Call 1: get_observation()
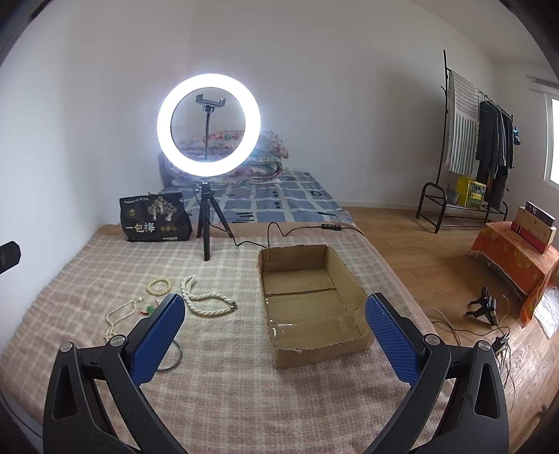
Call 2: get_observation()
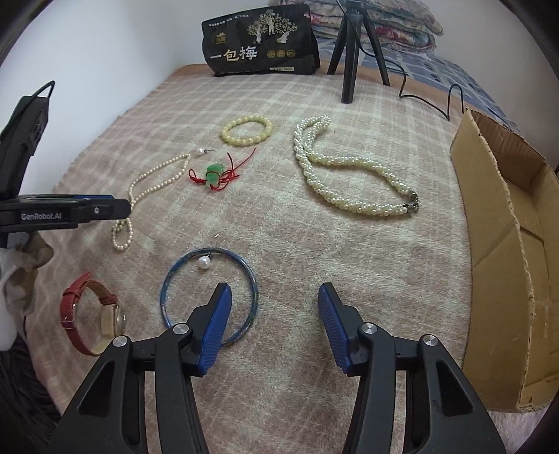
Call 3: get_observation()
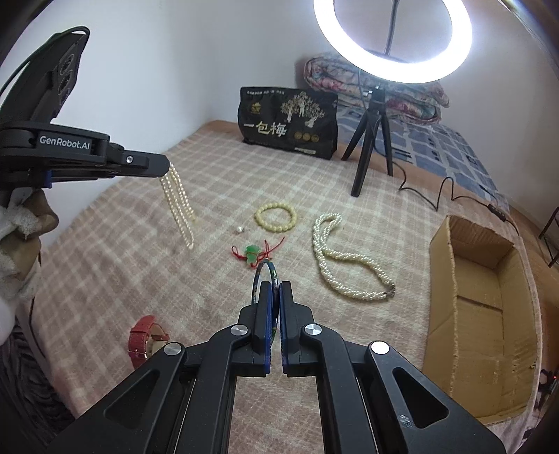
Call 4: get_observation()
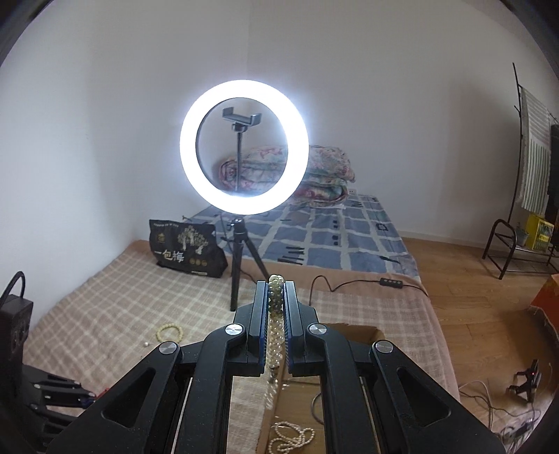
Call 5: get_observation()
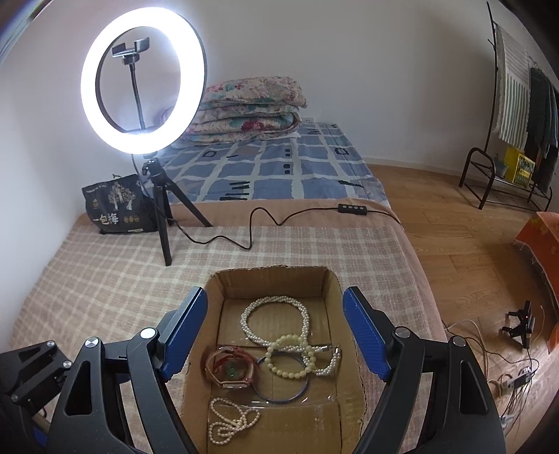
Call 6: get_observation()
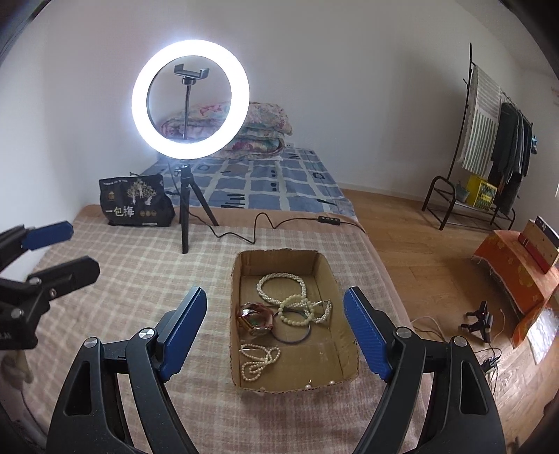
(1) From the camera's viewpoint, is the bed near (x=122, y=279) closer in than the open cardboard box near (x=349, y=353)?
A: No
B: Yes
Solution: A
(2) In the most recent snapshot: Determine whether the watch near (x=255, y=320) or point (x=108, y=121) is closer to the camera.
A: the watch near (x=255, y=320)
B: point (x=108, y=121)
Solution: A
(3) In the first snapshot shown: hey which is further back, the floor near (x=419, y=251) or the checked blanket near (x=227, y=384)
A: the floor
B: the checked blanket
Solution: A
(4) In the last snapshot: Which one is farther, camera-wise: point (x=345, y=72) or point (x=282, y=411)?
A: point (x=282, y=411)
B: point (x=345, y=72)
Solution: B
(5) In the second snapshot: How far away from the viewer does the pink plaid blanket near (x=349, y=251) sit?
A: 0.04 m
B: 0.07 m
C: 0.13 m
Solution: C
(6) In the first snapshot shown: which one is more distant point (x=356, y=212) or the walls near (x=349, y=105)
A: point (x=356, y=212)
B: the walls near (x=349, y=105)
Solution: A
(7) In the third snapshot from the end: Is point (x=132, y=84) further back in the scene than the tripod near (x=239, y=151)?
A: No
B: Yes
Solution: B
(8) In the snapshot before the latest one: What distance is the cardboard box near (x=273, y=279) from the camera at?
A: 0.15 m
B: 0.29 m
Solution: B
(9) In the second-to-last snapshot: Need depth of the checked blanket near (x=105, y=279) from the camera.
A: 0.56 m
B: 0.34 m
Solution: B
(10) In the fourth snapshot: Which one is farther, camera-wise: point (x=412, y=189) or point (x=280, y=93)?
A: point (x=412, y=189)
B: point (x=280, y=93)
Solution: A
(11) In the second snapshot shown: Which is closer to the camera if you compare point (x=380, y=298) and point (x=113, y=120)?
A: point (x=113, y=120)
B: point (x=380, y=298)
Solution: B
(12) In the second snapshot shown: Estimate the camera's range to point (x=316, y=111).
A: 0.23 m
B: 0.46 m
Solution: A
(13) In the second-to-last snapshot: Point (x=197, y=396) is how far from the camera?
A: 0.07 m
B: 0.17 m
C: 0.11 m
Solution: B
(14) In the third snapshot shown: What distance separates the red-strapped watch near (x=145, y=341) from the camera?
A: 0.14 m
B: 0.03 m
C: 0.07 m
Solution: A
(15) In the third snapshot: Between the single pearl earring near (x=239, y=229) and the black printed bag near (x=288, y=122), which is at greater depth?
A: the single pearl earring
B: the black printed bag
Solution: B
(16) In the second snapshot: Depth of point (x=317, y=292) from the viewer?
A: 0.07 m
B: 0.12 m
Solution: B
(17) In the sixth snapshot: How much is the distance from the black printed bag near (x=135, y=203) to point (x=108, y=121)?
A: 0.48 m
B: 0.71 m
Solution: A
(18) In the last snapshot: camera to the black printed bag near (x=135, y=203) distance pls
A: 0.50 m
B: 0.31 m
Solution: A
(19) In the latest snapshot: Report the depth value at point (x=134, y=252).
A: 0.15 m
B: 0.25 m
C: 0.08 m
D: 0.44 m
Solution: D
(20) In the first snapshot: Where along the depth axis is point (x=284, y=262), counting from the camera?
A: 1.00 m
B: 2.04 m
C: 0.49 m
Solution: C
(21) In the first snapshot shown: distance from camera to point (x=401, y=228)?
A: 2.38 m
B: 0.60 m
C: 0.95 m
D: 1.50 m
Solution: D
